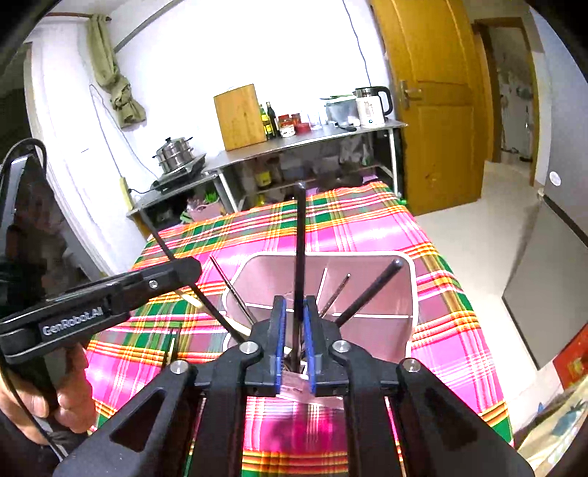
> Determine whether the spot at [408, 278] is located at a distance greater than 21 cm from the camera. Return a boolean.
False
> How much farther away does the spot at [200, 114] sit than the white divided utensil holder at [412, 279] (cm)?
About 118.9 cm
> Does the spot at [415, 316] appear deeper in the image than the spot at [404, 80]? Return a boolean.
False
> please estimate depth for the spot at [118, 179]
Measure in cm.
About 112.2 cm
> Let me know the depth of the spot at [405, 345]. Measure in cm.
About 13.4 cm
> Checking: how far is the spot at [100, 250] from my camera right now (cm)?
About 100.8 cm
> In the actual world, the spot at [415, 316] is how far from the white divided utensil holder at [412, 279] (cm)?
About 2.9 cm
